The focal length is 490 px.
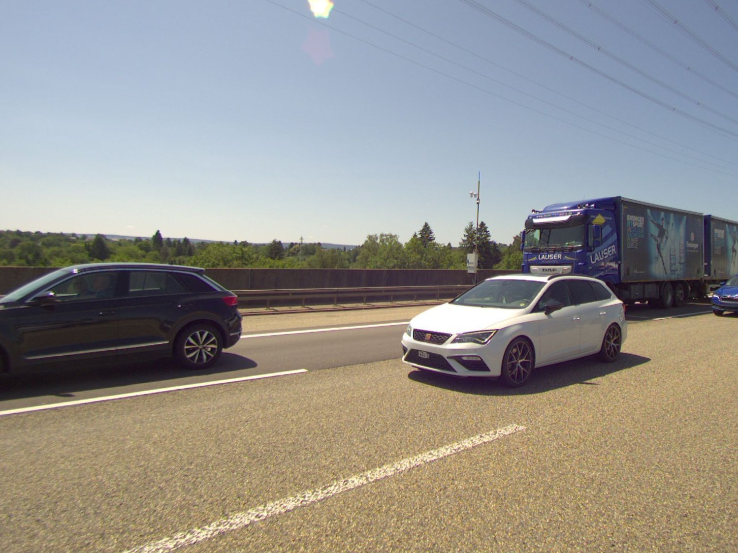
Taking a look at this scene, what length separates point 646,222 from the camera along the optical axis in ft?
55.8

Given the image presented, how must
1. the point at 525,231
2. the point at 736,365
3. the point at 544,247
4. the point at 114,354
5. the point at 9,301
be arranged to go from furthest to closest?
the point at 525,231, the point at 544,247, the point at 736,365, the point at 114,354, the point at 9,301

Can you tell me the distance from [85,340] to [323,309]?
10.6 metres

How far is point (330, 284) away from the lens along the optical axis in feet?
62.6

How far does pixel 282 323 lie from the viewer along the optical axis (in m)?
13.5

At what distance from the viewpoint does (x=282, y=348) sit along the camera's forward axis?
9022 mm

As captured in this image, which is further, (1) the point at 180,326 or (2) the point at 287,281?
(2) the point at 287,281

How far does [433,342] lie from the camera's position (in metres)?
6.46

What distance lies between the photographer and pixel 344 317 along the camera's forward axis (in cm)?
1505

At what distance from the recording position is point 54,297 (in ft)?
20.8

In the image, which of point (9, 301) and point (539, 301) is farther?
point (539, 301)

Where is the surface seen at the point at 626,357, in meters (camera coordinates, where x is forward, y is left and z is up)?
(8.01, -4.36, -1.33)

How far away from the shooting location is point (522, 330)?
618 centimetres

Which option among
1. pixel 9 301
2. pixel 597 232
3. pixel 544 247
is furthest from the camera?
pixel 544 247

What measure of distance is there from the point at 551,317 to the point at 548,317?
0.19ft

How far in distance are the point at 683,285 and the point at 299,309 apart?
1553 cm

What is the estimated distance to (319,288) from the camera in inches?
686

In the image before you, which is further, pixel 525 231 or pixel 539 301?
pixel 525 231

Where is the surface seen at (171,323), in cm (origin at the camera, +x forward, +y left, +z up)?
(716, 279, -64)

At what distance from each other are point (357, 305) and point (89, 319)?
1220cm

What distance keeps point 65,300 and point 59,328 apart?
0.40 meters

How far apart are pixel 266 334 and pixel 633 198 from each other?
1327cm

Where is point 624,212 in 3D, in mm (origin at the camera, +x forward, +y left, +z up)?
(16047, -8683, 2091)
